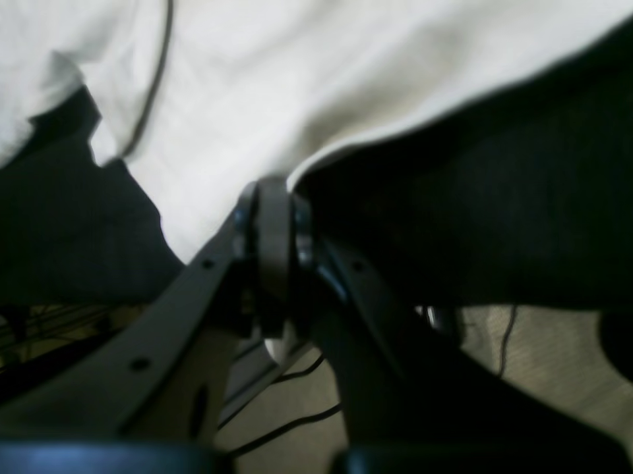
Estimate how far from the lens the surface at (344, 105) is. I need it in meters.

About 0.099 meters.

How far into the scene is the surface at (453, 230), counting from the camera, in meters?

About 0.102 meters.

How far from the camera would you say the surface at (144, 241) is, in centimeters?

About 17.5 centimeters.

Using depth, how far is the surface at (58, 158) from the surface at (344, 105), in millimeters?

About 191 millimeters.

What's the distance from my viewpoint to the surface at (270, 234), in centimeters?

About 9.0 centimeters.

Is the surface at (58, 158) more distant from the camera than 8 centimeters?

Yes.

